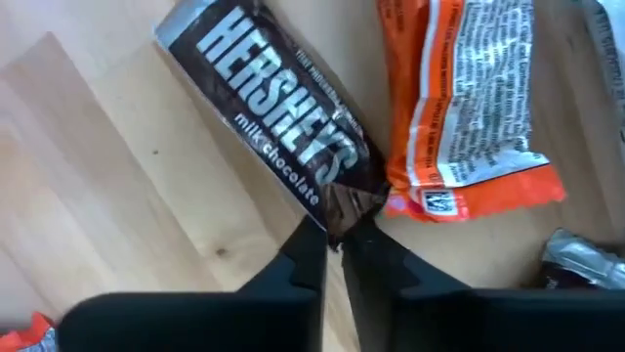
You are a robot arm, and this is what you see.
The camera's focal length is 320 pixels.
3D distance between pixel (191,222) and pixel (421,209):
8.0 centimeters
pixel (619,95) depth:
7.2 centimeters
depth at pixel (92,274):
13.4 centimeters
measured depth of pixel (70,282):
13.8 centimeters
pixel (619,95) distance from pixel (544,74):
1.5 centimeters
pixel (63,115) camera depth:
11.0 centimeters
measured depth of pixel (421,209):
8.2 centimeters
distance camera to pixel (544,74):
8.0 centimeters
